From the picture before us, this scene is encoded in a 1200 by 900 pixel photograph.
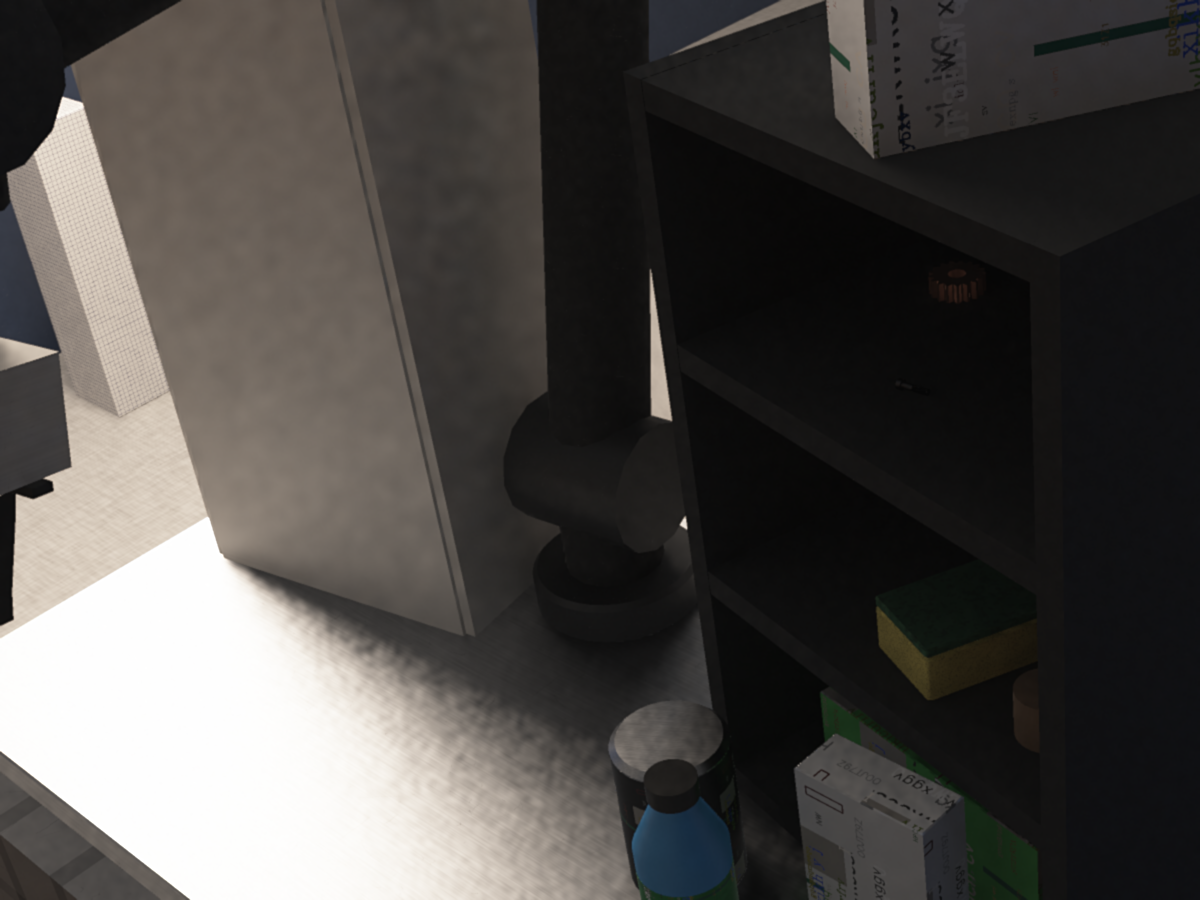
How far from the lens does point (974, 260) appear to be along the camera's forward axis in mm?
1080

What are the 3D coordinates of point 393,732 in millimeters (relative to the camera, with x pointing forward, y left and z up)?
(1315, 148, -203)

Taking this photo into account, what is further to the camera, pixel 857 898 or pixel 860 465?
pixel 857 898

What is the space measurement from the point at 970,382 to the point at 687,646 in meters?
0.448

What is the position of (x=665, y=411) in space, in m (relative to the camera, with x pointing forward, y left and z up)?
(3.246, -0.116, 0.068)

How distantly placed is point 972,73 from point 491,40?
0.527 meters

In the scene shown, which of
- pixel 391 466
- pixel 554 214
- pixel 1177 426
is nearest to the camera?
pixel 1177 426

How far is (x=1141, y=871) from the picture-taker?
93.5cm

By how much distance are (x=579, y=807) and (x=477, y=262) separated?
1.279ft

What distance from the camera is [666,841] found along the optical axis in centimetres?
100.2

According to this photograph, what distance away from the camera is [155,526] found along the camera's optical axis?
10.889 ft

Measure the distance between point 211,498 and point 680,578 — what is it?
16.07 inches

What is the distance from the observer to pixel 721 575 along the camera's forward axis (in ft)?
3.674

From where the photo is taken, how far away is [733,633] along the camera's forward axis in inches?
45.63

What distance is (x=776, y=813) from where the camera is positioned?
117.8 centimetres

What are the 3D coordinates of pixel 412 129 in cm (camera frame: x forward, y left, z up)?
(122.4, 12.5, 21.4)

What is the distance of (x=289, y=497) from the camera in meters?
1.441

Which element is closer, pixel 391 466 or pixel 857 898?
pixel 857 898

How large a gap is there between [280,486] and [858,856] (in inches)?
24.88

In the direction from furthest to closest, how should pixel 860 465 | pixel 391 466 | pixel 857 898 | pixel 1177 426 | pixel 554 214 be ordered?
1. pixel 391 466
2. pixel 554 214
3. pixel 857 898
4. pixel 860 465
5. pixel 1177 426

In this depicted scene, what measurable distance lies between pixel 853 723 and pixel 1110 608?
291 mm

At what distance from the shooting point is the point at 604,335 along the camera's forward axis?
4.199 feet

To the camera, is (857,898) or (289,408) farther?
(289,408)
